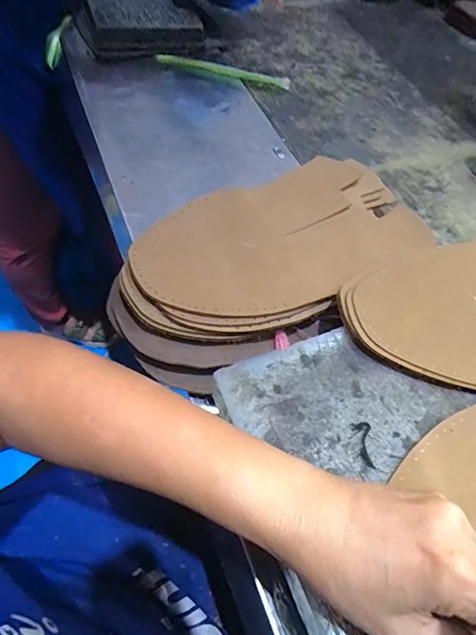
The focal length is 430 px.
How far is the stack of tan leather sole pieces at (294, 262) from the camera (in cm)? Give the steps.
Opposite edges: (126, 340), (389, 190)
Actual span ≈ 28.5 cm
Apparent span = √((389 - 126)² + (340 - 190)²) = 303 px
Depth = focal length × actual span / apparent span = 430 × 28.5 / 303 = 40.4 cm
